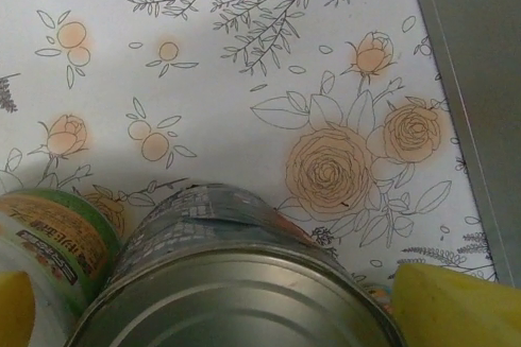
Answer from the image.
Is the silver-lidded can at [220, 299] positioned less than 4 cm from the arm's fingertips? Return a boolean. True
